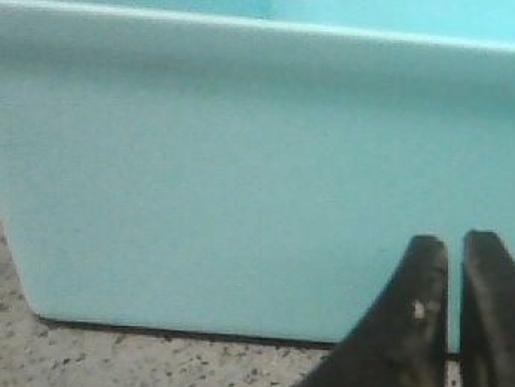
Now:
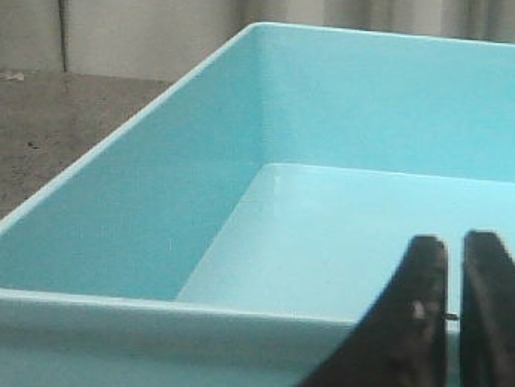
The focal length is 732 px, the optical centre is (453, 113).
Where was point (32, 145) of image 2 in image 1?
hidden
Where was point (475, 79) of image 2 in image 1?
out of view
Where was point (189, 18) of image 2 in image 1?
out of view
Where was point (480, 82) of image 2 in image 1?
out of view
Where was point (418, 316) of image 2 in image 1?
on the gripper
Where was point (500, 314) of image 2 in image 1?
on the gripper
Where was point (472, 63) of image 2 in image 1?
out of view
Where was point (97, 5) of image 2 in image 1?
out of view
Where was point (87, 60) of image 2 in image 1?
out of view
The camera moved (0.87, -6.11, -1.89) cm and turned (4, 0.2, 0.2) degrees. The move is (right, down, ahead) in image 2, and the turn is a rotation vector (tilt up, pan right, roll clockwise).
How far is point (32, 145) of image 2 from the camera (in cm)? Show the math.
Same point in image 1: hidden, so can't triangulate
Depth by eye ≈ 51.3 cm
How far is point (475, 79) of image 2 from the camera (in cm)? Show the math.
Same point in image 1: out of view, so can't triangulate
Depth by eye ≈ 49.3 cm
